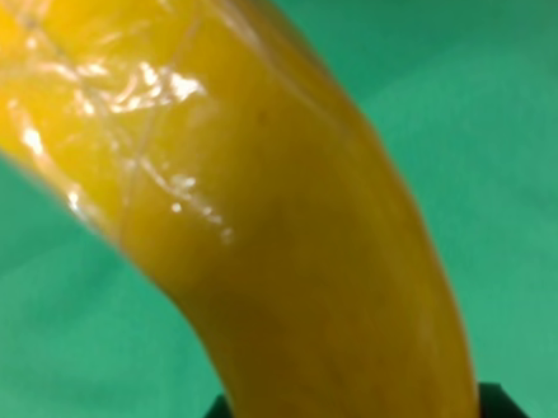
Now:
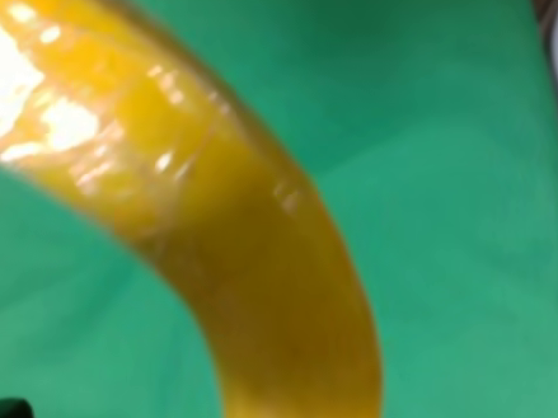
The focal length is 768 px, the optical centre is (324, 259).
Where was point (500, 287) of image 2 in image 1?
[538, 229]
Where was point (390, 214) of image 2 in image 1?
[417, 152]
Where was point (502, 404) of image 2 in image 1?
[542, 354]
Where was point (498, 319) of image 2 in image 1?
[537, 263]
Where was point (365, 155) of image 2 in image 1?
[388, 88]
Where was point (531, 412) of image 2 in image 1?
out of view
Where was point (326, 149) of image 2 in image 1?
[344, 82]
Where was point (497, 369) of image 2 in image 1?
[536, 317]
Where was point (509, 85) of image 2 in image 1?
[546, 3]
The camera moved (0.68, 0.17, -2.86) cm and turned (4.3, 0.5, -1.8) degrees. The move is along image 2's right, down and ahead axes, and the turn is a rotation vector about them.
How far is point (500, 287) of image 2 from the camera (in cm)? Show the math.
In image 1: (538, 229)
Lens distortion: small
With the camera's turn undone = (538, 229) rotated by (-4.3, -0.5, 1.8) degrees = (531, 293)
Disparity in x = 531 - 500 = 31 px
Pixels from centre = 531 - 324 = 207 px
Depth = (focal length * move right - pixels from centre * move ahead) / disparity = (768 * 0.68 - 207 * (-2.86)) / 31 = (522.24 - (-592.02)) / 31 = 1114.26 / 31 = 35.9 cm
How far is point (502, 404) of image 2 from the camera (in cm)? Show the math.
In image 1: (542, 354)
Lens distortion: small
With the camera's turn undone = (542, 354) rotated by (-4.3, -0.5, 1.8) degrees = (533, 420)
Disparity in x = 533 - 502 = 31 px
Pixels from centre = 533 - 324 = 209 px
Depth = (focal length * move right - pixels from centre * move ahead) / disparity = (768 * 0.68 - 209 * (-2.86)) / 31 = (522.24 - (-597.74)) / 31 = 1119.98 / 31 = 36.1 cm
